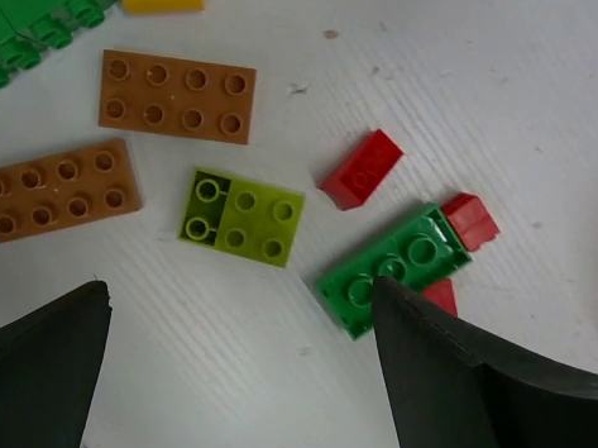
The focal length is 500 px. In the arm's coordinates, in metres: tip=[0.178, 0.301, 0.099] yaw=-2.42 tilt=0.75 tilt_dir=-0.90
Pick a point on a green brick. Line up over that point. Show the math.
Green brick: pixel (422, 249)
Spot straight below the gripper: (239, 254)
Offset right in the picture: about 0.082 m
Offset up in the picture: about -0.001 m
Picture right, in the arm's axes = (cos(yaw), sin(yaw)) = (cos(-2.42), sin(-2.42)) = (-0.751, -0.661)
Picture up, in the arm's axes = (-sin(yaw), cos(yaw)) = (0.661, -0.751)
Move = offset right * picture right + offset up * picture up = 0.082 * (-0.751, -0.661) + (-0.001) * (0.661, -0.751) = (-0.062, -0.053) m
Target = tip + move = (0.178, 0.301) + (-0.062, -0.053) = (0.116, 0.248) m
Length of the move = sqrt((-0.062)^2 + (-0.053)^2) = 0.082 m
Lined up to begin with (within 0.02 m)? 0.082 >= 0.02, so no
